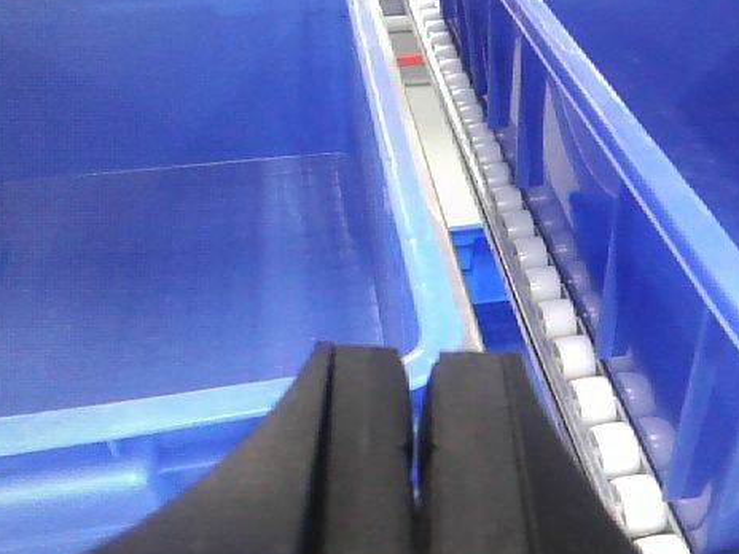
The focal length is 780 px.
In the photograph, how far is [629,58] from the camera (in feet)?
2.233

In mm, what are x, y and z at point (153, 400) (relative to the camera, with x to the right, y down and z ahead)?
(-69, 39, 259)

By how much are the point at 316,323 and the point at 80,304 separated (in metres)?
0.161

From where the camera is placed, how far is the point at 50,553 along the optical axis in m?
0.277

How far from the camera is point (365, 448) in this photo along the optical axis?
0.098 metres

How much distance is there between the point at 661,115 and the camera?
70.8 centimetres

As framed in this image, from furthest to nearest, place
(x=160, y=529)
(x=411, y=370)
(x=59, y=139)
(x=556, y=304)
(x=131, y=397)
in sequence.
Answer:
1. (x=59, y=139)
2. (x=556, y=304)
3. (x=131, y=397)
4. (x=411, y=370)
5. (x=160, y=529)

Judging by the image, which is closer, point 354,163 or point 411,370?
point 411,370

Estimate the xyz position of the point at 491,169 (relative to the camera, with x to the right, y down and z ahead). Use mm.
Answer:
(106, -93, 675)

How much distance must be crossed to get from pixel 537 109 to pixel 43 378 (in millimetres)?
362

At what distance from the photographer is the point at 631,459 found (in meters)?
0.441

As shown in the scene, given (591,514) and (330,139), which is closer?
(591,514)

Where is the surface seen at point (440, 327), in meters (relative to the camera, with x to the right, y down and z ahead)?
(0.025, 0.018, 0.279)

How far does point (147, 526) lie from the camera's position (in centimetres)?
7.8

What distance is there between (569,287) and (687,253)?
0.767ft

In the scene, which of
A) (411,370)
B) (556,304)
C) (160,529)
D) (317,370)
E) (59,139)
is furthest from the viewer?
(59,139)

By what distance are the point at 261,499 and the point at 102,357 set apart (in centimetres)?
44.9

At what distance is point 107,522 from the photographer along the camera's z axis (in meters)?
0.271

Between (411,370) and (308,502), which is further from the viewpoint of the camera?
(411,370)

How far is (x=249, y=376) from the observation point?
0.488 m

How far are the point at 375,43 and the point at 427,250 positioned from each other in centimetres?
20.9

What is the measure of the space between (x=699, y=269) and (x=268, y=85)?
0.405m

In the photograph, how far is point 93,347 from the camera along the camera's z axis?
0.510 meters
